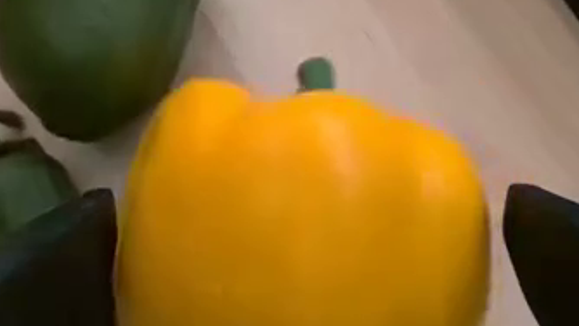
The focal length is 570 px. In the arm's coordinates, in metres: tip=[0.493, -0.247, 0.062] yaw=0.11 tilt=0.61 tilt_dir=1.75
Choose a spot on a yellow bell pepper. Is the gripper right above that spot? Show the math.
Yellow bell pepper: at (302, 271)
Going straight down, the gripper lands at: (302, 218)
Error right in the picture ≈ 0.000 m
Error up in the picture ≈ -0.010 m
Picture right, in the arm's axes = (cos(yaw), sin(yaw)) = (cos(0.11), sin(0.11)) = (0.994, 0.110)
Picture up, in the arm's axes = (-sin(yaw), cos(yaw)) = (-0.110, 0.994)
Move = error right × picture right + error up × picture up = 0.000 × (0.994, 0.110) + (-0.010) × (-0.110, 0.994) = (0.001, -0.010) m
New position = tip + move = (0.493, -0.247) + (0.001, -0.010) = (0.494, -0.257) m
Distance to move = √(0.001² + (-0.010)²) = 0.010 m
Lined up (within 0.02 m)? 0.010 < 0.02, so yes
